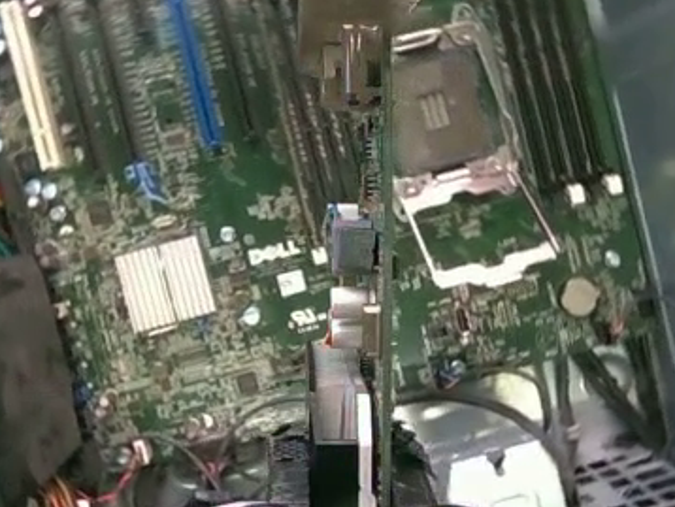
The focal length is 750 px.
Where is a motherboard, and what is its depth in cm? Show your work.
Pixel: (146, 97)
Opposite edges: (18, 173), (591, 49)
Span in the image = √((591 - 18)² + (173 - 49)²) = 586 px
Actual span ≈ 30.6 cm
Distance from the camera = focal length · actual span / span in the image = 750 · 30.6 / 586 = 39.2 cm
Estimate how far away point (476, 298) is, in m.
0.394
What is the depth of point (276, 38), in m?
0.385
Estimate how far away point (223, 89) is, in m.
0.386
